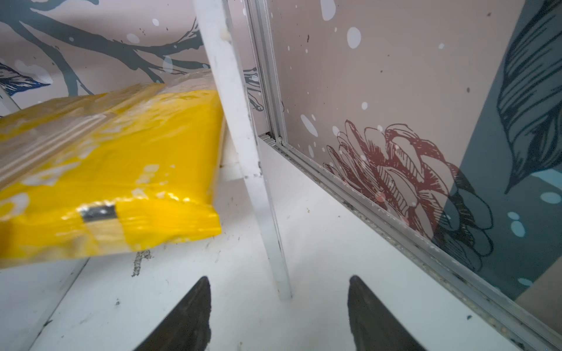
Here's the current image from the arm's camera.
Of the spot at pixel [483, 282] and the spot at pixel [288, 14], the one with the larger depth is the spot at pixel [288, 14].
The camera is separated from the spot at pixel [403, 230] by 27.8 cm.
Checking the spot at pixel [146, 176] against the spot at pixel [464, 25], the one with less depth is the spot at pixel [146, 176].
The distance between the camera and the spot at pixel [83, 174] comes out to 7.4 cm.
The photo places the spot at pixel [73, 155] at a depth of 8.6 cm.
